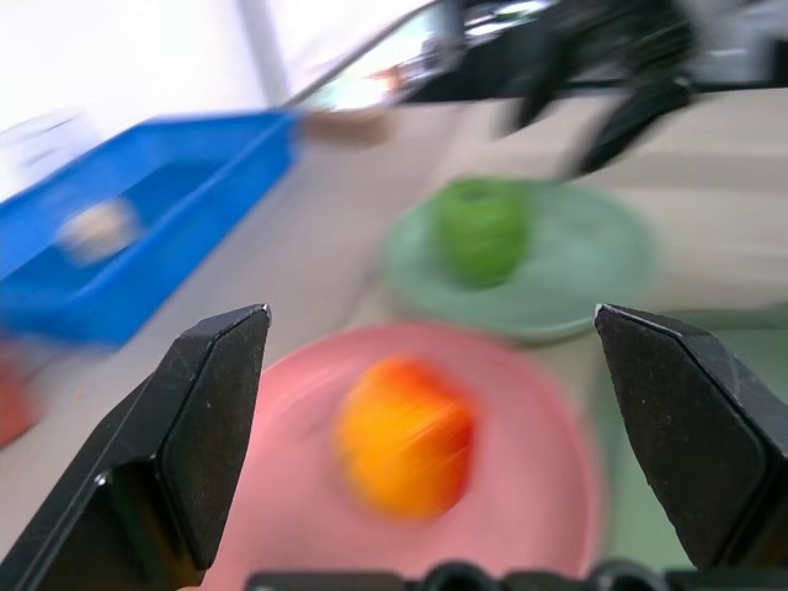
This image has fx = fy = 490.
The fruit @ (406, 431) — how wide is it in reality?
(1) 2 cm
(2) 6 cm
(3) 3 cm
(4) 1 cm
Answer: (2)
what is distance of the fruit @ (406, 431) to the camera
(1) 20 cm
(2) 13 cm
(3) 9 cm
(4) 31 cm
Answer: (1)
